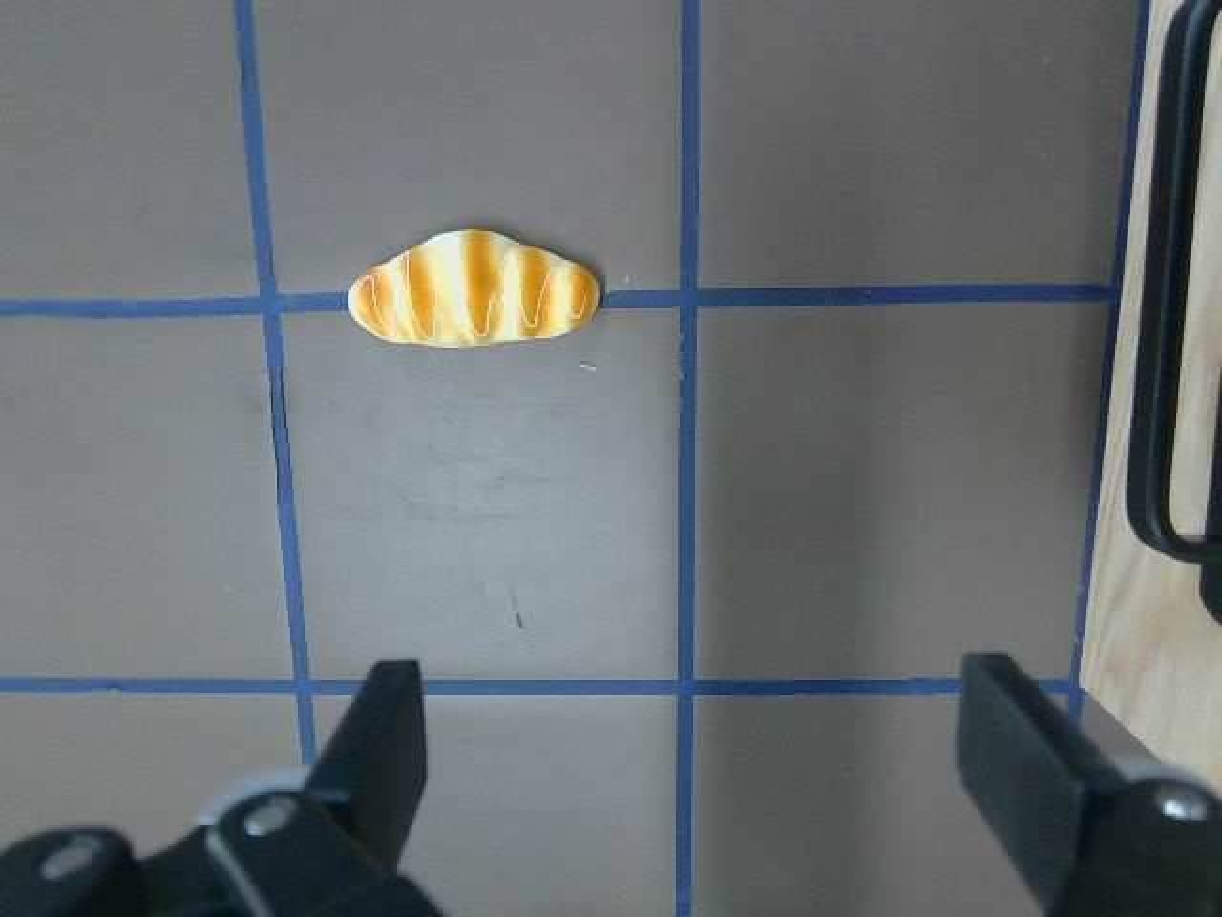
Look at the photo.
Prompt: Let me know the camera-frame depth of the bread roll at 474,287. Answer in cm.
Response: 47.3 cm.

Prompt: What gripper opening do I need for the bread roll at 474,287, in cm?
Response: Maybe 6.2 cm.

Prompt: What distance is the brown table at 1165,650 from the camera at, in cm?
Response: It's roughly 43.9 cm from the lens.

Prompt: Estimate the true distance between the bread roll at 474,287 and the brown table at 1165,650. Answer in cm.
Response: Close to 39.4 cm.

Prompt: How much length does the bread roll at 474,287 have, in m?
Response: It comes to about 0.135 m.

